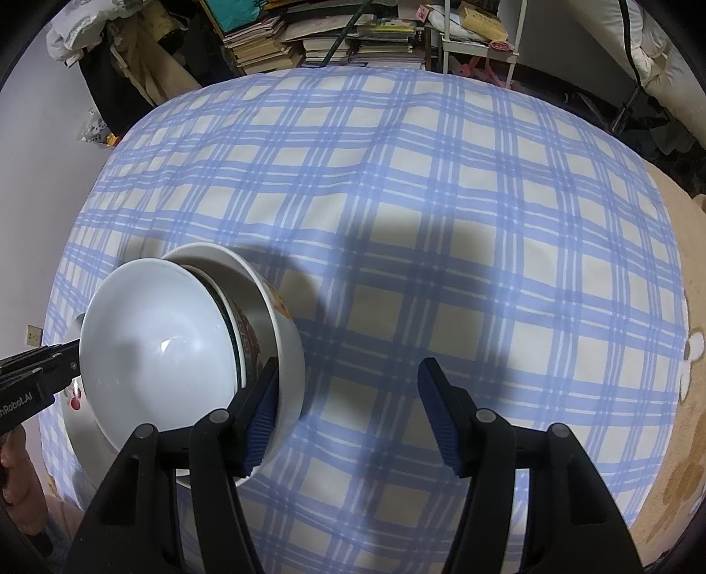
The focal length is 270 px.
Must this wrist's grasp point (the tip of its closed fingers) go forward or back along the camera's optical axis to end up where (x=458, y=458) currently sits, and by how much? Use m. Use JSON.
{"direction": "back", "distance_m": 0.066}

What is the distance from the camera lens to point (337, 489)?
13.6cm

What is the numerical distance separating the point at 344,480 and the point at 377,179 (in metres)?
0.200

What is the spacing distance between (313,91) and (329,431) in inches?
11.90

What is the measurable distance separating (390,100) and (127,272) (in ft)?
0.817

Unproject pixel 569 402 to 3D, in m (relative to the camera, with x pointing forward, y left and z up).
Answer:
(0.121, -0.138, -0.069)

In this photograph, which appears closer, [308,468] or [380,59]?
[308,468]

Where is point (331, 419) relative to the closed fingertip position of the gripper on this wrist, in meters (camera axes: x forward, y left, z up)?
(0.019, 0.013, -0.038)

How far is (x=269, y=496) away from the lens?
5.54 inches

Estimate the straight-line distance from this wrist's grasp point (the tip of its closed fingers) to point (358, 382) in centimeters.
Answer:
2.7

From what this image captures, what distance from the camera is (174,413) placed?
128 millimetres

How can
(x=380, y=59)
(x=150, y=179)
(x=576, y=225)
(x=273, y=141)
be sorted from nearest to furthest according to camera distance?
(x=576, y=225), (x=273, y=141), (x=150, y=179), (x=380, y=59)

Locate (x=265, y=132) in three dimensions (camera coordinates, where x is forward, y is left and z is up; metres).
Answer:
(0.216, 0.082, 0.151)

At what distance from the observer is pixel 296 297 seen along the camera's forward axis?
16.7cm

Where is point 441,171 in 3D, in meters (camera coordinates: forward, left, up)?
(0.175, -0.064, 0.087)

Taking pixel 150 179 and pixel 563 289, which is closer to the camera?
pixel 563 289

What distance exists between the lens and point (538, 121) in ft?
0.592

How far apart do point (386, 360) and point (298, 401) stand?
0.189 feet

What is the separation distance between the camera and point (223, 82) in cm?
28.5

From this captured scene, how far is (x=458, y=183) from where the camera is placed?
17.1cm

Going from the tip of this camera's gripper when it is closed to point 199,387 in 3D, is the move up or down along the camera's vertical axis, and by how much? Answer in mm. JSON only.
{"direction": "down", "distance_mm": 19}

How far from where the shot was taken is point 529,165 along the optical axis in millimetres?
167

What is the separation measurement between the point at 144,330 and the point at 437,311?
0.592ft

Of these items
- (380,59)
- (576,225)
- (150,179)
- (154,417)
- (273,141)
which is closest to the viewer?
(154,417)

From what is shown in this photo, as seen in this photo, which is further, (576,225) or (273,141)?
(273,141)

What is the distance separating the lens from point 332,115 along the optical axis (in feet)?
0.691

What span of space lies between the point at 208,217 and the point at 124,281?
0.329 feet
